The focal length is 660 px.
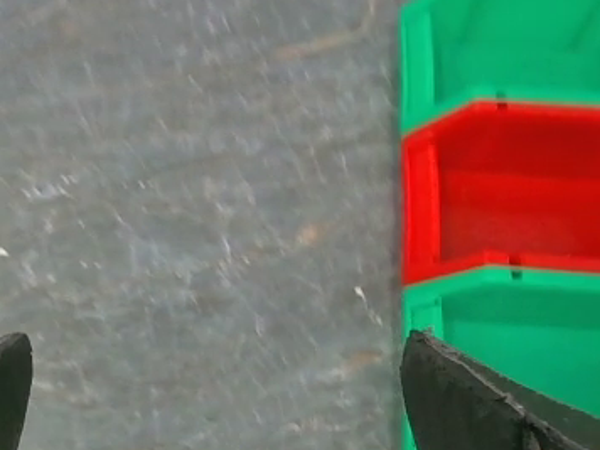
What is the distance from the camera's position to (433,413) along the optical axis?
13.2cm

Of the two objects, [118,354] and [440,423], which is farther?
[118,354]

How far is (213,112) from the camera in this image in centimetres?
53.7

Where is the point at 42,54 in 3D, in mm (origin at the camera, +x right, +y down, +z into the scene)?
(-220, -146, 550)

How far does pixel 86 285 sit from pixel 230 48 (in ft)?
0.781

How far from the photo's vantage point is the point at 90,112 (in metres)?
0.529

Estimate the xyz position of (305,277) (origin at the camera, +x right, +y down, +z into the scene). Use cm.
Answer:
(0.3, 3.8, 48.2)

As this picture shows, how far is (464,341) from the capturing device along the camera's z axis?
18.61 inches

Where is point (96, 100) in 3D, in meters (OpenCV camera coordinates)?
(-0.168, -0.103, 0.535)

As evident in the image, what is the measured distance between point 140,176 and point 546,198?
30.9 centimetres

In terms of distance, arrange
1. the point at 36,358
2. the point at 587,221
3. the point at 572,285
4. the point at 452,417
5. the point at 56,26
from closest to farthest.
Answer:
1. the point at 452,417
2. the point at 572,285
3. the point at 36,358
4. the point at 587,221
5. the point at 56,26

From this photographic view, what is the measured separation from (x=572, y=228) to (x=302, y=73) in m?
0.242

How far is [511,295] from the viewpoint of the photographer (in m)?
0.425

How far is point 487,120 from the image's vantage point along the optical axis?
0.468 m

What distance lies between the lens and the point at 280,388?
44.6 centimetres

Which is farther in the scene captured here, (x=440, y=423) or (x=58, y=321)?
(x=58, y=321)

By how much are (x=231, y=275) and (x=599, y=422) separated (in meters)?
0.390

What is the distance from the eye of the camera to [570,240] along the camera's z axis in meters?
0.510

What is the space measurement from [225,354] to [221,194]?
12.6 centimetres

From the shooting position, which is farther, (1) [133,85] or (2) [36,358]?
(1) [133,85]

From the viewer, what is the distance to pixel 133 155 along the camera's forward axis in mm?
515

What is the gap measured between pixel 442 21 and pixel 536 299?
24.5cm

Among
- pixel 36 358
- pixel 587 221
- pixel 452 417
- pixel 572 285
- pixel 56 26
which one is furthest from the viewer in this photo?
pixel 56 26
